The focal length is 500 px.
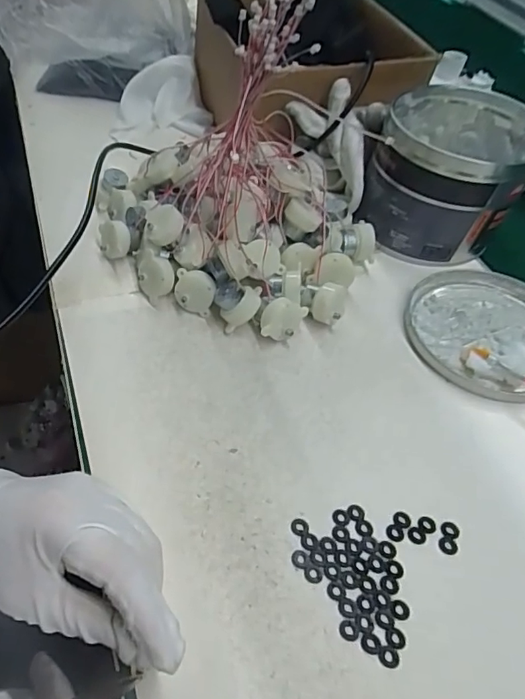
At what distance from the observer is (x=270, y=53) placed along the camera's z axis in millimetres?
344

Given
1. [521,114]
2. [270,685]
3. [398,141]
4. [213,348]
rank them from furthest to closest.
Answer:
[521,114]
[398,141]
[213,348]
[270,685]

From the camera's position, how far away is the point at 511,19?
967 mm

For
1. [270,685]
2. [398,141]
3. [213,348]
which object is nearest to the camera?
[270,685]

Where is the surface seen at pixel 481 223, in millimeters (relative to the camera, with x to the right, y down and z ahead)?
(172, -103, 470)

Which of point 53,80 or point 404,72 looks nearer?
point 404,72

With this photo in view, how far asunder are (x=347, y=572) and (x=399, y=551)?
0.117ft

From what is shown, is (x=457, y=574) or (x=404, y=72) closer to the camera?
(x=457, y=574)

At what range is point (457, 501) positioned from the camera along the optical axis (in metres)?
0.352

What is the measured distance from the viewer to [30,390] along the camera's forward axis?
967 mm

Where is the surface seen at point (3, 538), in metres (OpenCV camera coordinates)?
(-0.132, 0.097, 0.231)

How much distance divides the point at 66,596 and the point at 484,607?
0.235 meters

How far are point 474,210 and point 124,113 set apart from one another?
388 mm

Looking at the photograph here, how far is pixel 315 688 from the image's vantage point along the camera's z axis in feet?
0.874

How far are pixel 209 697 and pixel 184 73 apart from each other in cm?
59.7

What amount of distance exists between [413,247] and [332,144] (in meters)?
0.121

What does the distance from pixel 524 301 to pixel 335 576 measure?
296 mm

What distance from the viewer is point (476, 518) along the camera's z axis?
1.141 feet

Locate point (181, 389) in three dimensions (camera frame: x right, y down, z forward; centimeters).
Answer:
(-6.3, 3.1, 36.7)

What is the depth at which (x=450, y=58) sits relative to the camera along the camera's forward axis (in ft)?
2.239

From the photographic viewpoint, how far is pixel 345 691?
269 millimetres

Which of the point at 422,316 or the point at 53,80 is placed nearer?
the point at 422,316

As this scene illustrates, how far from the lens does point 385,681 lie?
27.7 centimetres
